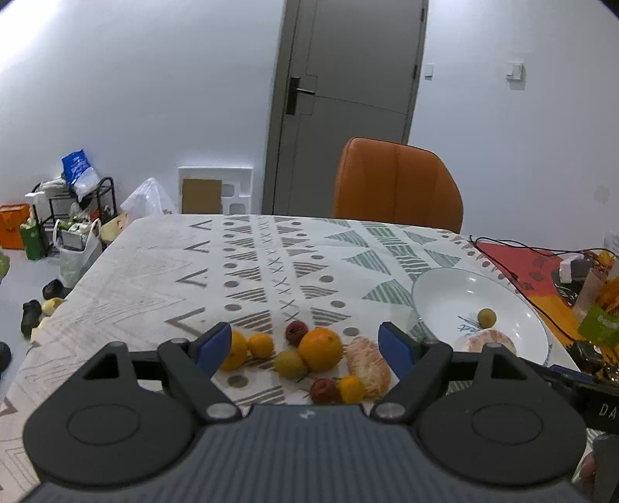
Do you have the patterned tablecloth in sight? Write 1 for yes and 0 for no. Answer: 1
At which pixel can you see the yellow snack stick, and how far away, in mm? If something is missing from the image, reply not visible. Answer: not visible
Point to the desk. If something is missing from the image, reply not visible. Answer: (x=155, y=271)
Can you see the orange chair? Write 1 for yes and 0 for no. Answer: 1
